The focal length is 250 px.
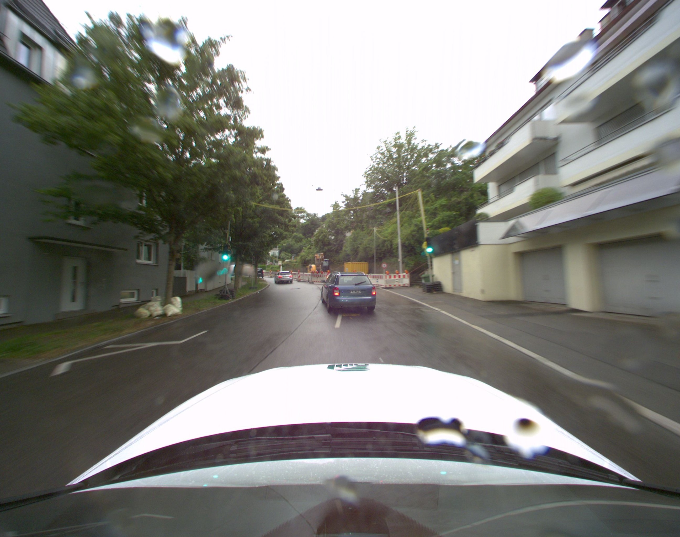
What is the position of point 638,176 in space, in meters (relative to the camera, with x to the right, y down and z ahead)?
(7.05, -2.14, 6.10)

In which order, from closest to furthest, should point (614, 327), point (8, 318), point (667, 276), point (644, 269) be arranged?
point (614, 327) → point (667, 276) → point (644, 269) → point (8, 318)

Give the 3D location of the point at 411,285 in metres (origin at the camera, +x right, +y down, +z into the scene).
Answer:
(5.33, 1.45, 20.42)

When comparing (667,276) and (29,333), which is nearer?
(667,276)

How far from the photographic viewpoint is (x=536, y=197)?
9.92 m

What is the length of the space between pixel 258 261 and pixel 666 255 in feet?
82.8

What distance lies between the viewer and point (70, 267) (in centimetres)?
970

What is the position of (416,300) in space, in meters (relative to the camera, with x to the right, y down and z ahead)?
(3.32, 1.53, 11.77)

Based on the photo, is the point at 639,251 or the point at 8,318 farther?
the point at 8,318

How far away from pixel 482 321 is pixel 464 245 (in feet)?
19.5

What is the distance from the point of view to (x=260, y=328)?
22.6 feet

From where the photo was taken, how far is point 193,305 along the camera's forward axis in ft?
38.9

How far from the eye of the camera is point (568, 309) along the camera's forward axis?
25.5 feet

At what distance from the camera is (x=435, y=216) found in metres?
23.7

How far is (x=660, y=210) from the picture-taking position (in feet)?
19.1

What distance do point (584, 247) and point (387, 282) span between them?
15.2 meters

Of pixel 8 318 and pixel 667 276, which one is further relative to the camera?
pixel 8 318

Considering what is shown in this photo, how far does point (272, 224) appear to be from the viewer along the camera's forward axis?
64.2 feet

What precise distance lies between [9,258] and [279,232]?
16370 mm

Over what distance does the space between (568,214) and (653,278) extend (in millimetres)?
2356

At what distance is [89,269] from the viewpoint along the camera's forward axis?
10.3 m

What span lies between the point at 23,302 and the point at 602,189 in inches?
691

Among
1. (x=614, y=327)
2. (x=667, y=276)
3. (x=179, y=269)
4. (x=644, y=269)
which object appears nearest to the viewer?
(x=614, y=327)
